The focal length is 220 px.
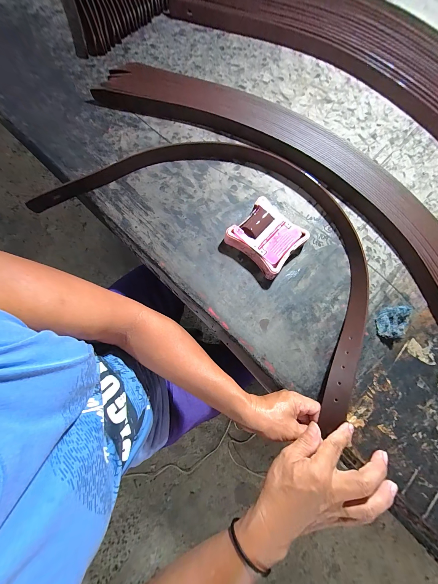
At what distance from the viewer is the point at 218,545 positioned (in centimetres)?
26.9

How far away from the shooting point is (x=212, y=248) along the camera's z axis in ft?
1.384

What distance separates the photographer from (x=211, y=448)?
1.030m

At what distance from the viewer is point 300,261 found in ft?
1.384

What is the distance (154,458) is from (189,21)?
4.940ft

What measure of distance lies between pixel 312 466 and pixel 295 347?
0.166 meters

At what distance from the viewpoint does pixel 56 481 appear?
0.623ft

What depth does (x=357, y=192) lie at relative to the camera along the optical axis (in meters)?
0.437

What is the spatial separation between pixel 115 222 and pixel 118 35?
17.98 inches

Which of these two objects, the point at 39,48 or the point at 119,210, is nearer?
the point at 119,210

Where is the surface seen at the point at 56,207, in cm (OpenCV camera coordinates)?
(-88.0, -45.8, 120.6)

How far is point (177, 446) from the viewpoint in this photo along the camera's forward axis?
1.032m

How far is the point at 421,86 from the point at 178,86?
0.521 meters

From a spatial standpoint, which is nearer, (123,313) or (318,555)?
(123,313)

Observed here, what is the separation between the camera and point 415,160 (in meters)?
0.472

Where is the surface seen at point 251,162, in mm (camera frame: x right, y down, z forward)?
(67, -265, 456)

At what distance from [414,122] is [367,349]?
51.7 cm

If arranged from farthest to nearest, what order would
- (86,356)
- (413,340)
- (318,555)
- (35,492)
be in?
(318,555) → (413,340) → (86,356) → (35,492)

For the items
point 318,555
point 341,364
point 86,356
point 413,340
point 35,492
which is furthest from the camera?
point 318,555

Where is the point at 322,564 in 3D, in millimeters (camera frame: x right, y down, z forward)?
(448, 1188, 967)

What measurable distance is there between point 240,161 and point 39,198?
38.2cm

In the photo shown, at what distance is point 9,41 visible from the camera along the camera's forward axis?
1.662 feet

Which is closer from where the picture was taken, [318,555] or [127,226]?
[127,226]
